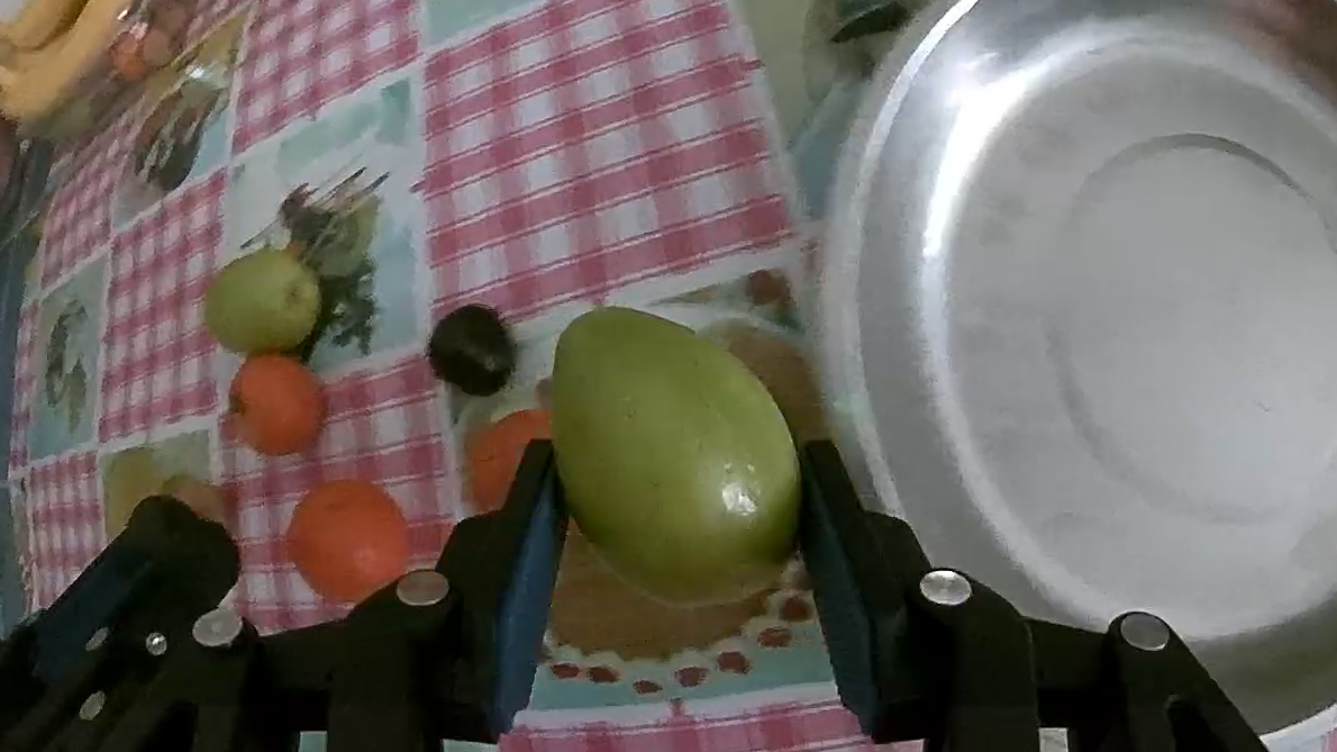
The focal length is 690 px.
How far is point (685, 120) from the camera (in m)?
0.217
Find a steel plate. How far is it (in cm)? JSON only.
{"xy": [1173, 304], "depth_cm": 15.7}
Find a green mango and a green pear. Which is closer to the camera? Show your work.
Green mango: at (674, 451), depth ≈ 9.7 cm
Green pear: at (262, 304), depth ≈ 21.2 cm
Compare the depths: 9.7 < 21.2
Answer: green mango
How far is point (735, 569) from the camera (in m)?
0.097
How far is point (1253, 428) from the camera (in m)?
0.139
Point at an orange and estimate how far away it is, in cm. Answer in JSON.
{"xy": [349, 537], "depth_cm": 17.6}
